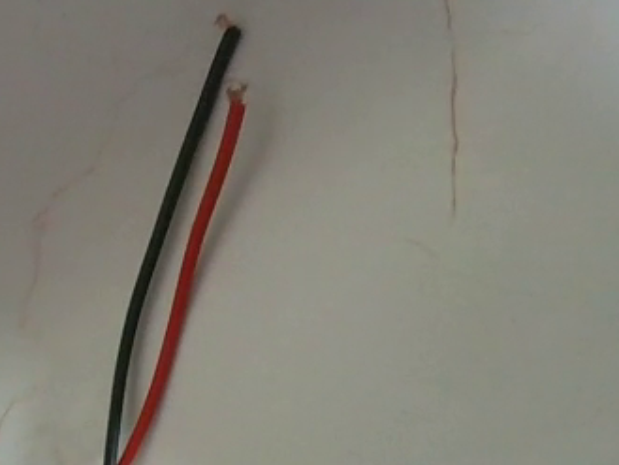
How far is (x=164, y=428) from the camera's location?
182 mm

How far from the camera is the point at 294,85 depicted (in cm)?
16.2

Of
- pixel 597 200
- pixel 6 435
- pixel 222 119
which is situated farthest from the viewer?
pixel 6 435

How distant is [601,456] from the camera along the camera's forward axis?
0.492 feet

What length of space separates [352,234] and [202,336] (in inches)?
1.76

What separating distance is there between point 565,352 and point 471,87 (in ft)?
0.188

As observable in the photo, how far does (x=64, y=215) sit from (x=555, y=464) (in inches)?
5.04

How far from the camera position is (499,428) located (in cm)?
15.6

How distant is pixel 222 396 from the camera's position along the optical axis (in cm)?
17.5

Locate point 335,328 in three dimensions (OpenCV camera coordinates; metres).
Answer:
(0.006, 0.022, 0.165)

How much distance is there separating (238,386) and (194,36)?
3.18 inches

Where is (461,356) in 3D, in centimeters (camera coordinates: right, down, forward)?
(3.3, 2.7, 15.7)

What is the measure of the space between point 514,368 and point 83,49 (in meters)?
0.122

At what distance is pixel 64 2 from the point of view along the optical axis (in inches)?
6.95

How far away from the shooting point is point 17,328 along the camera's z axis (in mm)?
191

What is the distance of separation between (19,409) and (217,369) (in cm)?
6.0

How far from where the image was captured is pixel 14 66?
0.600 ft

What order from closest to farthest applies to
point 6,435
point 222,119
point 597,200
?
point 597,200 < point 222,119 < point 6,435

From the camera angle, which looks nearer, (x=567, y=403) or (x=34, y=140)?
(x=567, y=403)

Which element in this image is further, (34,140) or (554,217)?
(34,140)

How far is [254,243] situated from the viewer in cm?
16.8

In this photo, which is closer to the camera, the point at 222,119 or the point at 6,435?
the point at 222,119

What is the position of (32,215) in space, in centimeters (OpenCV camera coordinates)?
(-6.9, -0.4, 18.6)
